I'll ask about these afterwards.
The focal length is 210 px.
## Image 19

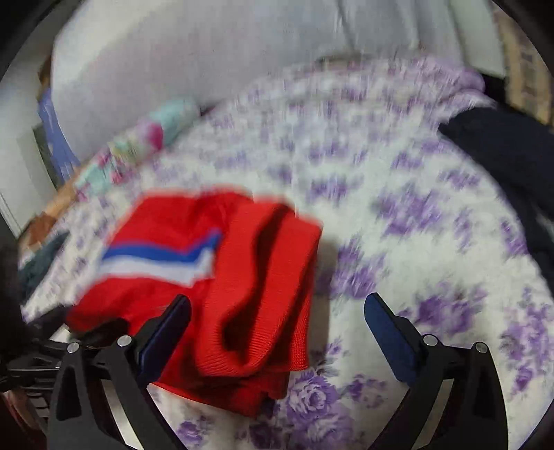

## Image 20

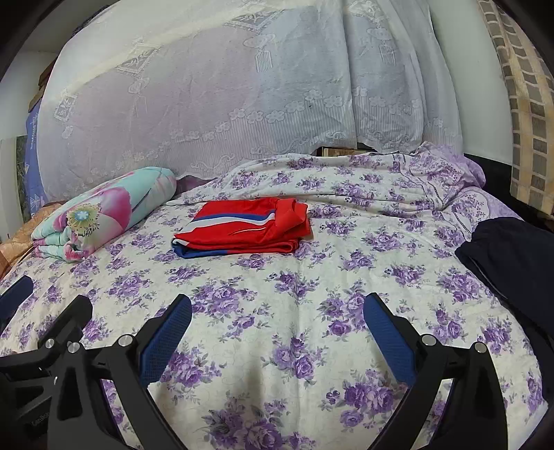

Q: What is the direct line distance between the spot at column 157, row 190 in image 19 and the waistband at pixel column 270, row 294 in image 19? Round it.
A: The direct distance between the spot at column 157, row 190 in image 19 and the waistband at pixel column 270, row 294 in image 19 works out to 0.34 m.
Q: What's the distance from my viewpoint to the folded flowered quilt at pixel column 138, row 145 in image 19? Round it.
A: The folded flowered quilt at pixel column 138, row 145 in image 19 has a depth from the camera of 0.45 m.
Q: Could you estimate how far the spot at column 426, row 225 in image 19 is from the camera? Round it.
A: The spot at column 426, row 225 in image 19 appears at a camera distance of 0.14 m.
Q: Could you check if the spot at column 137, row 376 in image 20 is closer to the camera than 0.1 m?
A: Yes
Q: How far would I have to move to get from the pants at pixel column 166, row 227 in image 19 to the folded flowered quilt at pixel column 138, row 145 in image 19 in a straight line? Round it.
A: Measured in 3D, the distance from the pants at pixel column 166, row 227 in image 19 to the folded flowered quilt at pixel column 138, row 145 in image 19 is 0.46 m.
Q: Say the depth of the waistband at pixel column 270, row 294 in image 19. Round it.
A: Looking through the camera, the waistband at pixel column 270, row 294 in image 19 is about 0.10 m away.
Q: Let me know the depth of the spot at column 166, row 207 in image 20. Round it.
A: Seen from the camera, the spot at column 166, row 207 in image 20 lies at a depth of 0.57 m.
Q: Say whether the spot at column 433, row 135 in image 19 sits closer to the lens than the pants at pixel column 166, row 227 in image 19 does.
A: No
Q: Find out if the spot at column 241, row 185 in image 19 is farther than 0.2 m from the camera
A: Yes
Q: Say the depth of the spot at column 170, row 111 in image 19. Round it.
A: Seen from the camera, the spot at column 170, row 111 in image 19 lies at a depth of 0.58 m.
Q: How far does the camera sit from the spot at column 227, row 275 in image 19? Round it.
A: The estimated depth of the spot at column 227, row 275 in image 19 from the camera is 0.11 m.
